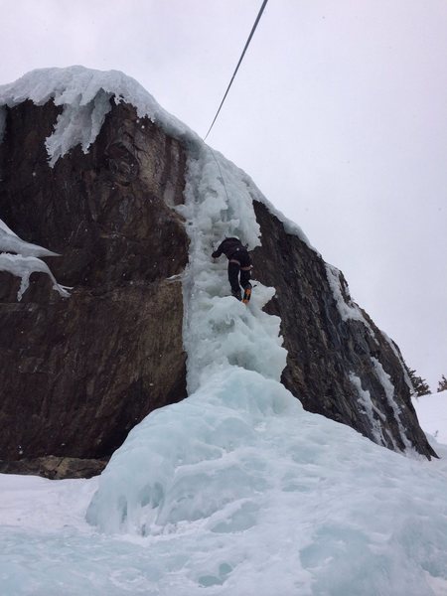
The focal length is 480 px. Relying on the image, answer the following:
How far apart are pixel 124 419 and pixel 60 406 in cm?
75

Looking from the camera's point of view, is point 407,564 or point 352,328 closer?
point 407,564

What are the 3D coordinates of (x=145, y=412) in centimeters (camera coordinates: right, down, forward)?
(-93, 137, 573)

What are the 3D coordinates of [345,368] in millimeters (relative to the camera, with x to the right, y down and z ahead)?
(2197, 1264, 8664)

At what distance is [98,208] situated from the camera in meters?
6.43

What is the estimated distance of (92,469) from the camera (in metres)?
5.00

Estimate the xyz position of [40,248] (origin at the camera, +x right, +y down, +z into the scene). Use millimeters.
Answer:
(-2423, -650, 6344)

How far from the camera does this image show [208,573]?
224 cm

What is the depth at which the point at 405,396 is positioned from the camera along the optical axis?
36.7ft

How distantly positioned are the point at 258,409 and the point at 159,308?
211cm

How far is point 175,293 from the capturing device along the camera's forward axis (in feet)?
21.0

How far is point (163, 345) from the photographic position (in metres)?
6.05

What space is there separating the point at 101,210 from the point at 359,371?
572 centimetres

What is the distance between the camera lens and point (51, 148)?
22.6 feet

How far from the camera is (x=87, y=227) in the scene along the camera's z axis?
21.0ft

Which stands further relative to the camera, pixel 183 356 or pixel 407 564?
pixel 183 356

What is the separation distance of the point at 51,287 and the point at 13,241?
850 mm

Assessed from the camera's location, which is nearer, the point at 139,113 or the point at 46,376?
the point at 46,376

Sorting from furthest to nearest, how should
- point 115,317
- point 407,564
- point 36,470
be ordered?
point 115,317 > point 36,470 > point 407,564

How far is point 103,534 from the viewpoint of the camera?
303cm

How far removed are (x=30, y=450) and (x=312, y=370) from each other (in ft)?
13.6

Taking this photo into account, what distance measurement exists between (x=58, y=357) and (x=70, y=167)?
8.99 ft

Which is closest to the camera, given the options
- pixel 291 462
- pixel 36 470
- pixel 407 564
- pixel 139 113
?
pixel 407 564
